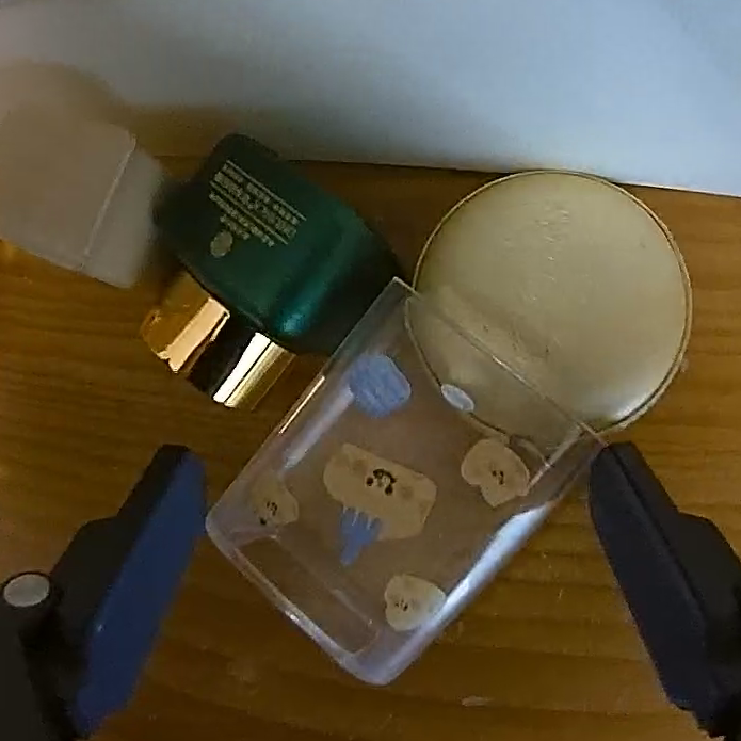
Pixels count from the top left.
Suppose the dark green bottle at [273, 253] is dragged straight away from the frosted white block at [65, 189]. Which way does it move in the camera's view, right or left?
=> Right
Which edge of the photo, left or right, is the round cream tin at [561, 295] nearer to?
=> Right
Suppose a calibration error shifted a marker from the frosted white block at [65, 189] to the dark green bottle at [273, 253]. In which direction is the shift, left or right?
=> Right
